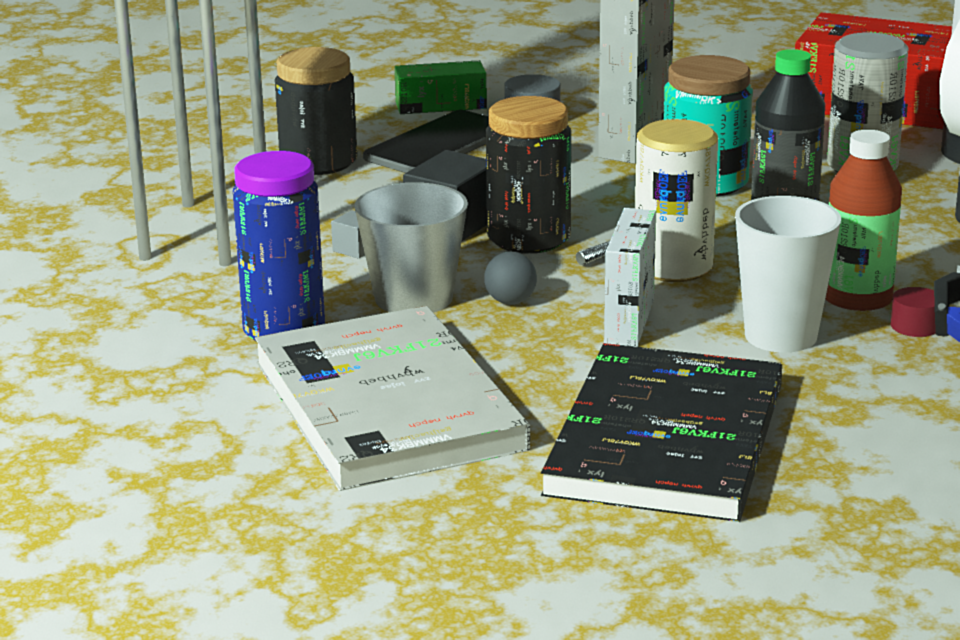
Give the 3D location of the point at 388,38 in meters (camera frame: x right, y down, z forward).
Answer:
(-0.102, -0.315, 2.256)

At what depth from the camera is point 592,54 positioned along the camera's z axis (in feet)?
7.211

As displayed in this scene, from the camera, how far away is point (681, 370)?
1494 millimetres

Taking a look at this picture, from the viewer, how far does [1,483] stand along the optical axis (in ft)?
4.585

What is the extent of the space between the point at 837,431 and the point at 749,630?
0.855ft

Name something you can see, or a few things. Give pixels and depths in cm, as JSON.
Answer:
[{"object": "ball", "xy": [510, 278], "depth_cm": 161.5}, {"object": "can", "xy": [867, 92], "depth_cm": 183.0}]

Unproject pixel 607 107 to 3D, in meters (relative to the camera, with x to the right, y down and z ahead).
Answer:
(0.120, -0.200, 1.899)

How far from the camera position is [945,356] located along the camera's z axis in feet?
5.083

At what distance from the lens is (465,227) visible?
1753 millimetres

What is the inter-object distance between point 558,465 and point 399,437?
4.51 inches

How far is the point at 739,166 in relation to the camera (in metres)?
1.828

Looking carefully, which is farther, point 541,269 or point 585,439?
point 541,269

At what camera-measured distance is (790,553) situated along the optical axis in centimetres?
130.5

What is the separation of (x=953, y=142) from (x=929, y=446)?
1.813ft

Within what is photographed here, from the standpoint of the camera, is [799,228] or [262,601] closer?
[262,601]

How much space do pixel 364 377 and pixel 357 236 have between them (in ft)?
0.852

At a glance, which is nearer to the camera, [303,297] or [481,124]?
[303,297]

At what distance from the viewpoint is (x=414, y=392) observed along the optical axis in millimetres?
1461
